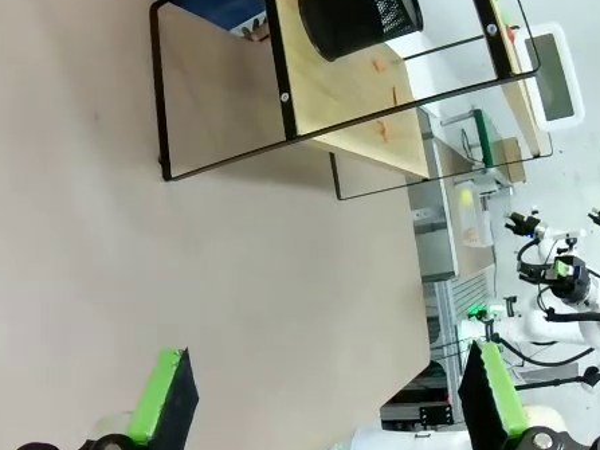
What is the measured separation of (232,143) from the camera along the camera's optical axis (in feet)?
1.944

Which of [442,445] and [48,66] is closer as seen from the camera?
[48,66]

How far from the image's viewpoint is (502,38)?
0.309 m

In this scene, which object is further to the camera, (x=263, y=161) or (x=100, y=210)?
(x=263, y=161)

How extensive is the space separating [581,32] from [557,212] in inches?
50.05

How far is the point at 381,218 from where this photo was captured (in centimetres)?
98.6

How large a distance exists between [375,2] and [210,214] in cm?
28.4

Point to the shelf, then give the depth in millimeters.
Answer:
[353,97], 520 millimeters

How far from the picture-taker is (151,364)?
422 mm

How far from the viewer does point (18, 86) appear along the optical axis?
0.343 m

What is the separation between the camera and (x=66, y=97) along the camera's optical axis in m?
0.385

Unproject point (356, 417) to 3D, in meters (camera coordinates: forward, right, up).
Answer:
(0.749, 0.095, -0.311)

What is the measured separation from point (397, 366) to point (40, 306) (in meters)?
0.752

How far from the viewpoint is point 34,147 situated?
352 mm

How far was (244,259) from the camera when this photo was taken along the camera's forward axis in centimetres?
57.4

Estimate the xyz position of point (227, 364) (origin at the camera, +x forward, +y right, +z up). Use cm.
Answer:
(51.3, -7.8, -15.3)

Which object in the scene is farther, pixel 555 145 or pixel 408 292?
pixel 555 145

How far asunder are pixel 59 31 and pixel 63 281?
0.228 meters
